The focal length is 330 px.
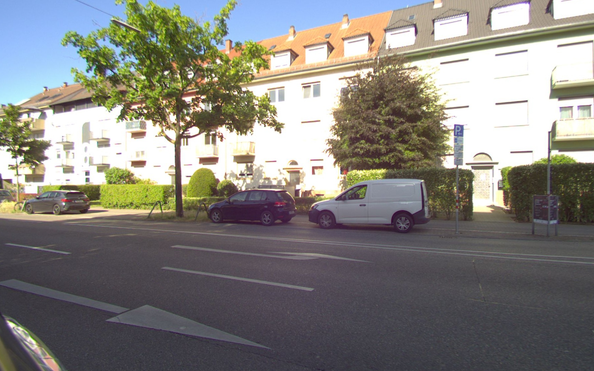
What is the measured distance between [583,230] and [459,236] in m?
4.60

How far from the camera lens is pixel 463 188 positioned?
14.6m

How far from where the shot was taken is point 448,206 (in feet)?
49.4

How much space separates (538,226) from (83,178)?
43.1 metres

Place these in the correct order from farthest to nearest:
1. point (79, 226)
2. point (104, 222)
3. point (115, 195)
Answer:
point (115, 195) > point (104, 222) > point (79, 226)

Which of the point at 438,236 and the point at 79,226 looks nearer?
the point at 438,236

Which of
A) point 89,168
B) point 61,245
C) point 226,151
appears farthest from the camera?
point 89,168

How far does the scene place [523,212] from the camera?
557 inches

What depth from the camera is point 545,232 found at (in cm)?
1118

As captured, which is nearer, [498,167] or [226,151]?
[498,167]

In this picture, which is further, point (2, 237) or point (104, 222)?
point (104, 222)

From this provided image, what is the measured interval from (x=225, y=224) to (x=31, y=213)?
14757mm

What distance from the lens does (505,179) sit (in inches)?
665

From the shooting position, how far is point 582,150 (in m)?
18.7

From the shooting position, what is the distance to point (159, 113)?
17.5 meters

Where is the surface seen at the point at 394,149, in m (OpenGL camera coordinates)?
(5.29, 1.93, -17.92)

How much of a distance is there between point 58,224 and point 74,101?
30.7 meters

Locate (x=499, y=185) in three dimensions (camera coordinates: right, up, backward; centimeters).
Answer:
(1242, -1, -2028)

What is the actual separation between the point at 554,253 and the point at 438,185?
8030 millimetres

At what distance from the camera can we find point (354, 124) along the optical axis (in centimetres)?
1868

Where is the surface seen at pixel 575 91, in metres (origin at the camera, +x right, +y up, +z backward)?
(15.82, 5.22, -18.74)

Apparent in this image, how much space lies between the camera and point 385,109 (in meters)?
18.3

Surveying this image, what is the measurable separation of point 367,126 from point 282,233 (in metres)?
9.17
